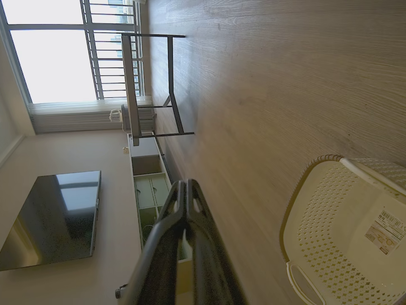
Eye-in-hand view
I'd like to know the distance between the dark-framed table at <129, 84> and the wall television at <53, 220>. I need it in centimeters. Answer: The actual distance between the dark-framed table at <129, 84> and the wall television at <53, 220> is close to 129.9 cm.
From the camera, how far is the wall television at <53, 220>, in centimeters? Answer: The z-distance from the camera to the wall television at <53, 220> is 160.8 cm.
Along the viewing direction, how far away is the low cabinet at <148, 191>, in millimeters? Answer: The low cabinet at <148, 191> is at a depth of 1813 mm.
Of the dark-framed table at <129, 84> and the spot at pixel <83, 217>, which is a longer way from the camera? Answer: Comparing the dark-framed table at <129, 84> with the spot at pixel <83, 217>, the object at greater depth is the spot at pixel <83, 217>.
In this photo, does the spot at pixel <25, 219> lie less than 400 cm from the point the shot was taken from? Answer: yes
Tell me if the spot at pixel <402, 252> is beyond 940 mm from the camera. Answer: no
